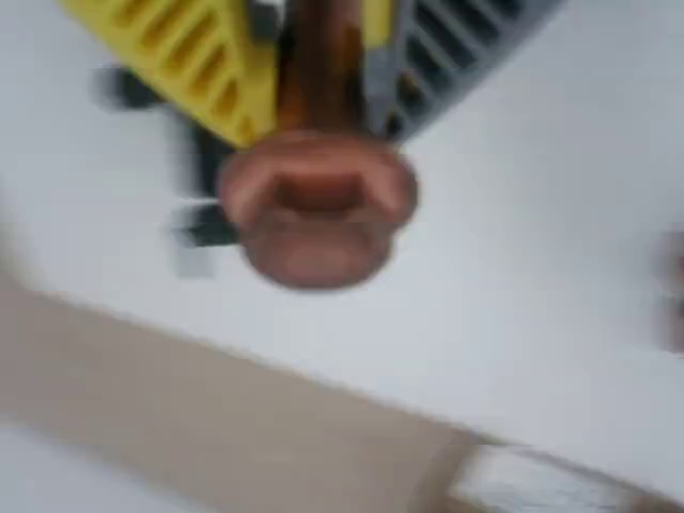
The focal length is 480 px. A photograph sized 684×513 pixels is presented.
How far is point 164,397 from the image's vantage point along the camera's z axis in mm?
279

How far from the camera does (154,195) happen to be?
36.4cm

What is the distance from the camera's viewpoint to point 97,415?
0.257m

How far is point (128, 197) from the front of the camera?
1.192 feet

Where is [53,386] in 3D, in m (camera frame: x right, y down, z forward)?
(-0.146, 0.072, 0.258)

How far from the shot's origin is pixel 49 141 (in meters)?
0.367

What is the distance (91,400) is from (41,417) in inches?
0.95

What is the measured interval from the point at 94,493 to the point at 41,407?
53 millimetres

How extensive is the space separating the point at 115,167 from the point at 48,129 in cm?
6.0

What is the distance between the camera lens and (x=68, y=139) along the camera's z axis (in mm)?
366

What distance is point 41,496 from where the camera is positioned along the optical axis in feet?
0.723

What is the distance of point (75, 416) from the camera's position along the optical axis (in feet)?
0.828

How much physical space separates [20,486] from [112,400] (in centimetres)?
5.7

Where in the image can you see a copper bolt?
(315, 207)

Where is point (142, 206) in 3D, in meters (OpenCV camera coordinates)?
(-0.140, -0.033, 0.364)
